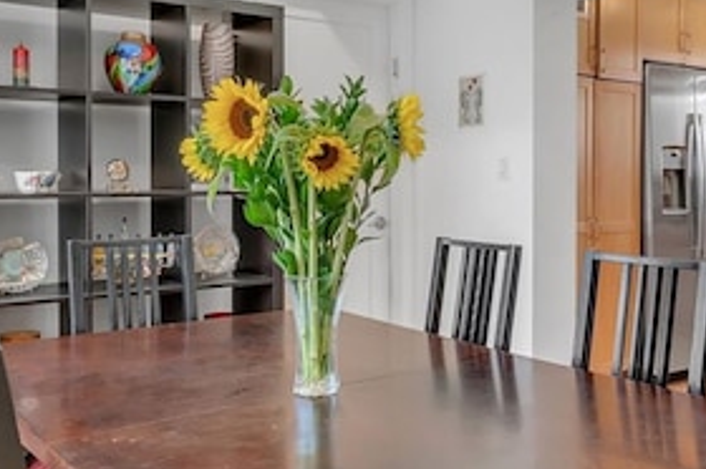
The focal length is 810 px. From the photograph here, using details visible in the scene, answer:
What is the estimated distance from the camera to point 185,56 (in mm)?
3561

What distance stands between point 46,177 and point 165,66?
737 mm

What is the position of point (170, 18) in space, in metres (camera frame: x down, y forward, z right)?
(-0.95, 3.66, -0.79)

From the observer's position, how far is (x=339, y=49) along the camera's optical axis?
442 cm

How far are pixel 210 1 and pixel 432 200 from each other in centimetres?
159

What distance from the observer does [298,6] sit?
4.30 metres

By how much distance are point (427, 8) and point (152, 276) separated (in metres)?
2.40

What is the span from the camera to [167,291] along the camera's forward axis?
3297mm

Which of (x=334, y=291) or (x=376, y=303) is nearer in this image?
(x=334, y=291)

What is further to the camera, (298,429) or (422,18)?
(422,18)

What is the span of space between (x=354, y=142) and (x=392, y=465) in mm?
601

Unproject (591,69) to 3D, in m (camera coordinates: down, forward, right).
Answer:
(-0.90, 4.23, 1.30)

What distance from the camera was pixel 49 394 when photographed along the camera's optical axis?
1781 millimetres

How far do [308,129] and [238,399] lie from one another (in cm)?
56

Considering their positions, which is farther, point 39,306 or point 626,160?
point 626,160

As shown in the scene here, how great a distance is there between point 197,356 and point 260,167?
0.70 metres

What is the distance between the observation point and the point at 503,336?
2194 mm

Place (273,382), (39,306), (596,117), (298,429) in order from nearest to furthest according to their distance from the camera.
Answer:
(298,429), (273,382), (39,306), (596,117)

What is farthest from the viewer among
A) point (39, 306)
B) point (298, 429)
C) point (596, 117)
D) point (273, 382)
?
point (596, 117)

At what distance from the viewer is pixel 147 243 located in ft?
8.97

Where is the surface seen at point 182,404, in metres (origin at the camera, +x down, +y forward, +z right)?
(0.33, 1.66, -0.32)

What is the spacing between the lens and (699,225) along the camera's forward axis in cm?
474

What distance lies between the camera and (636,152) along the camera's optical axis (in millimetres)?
4506
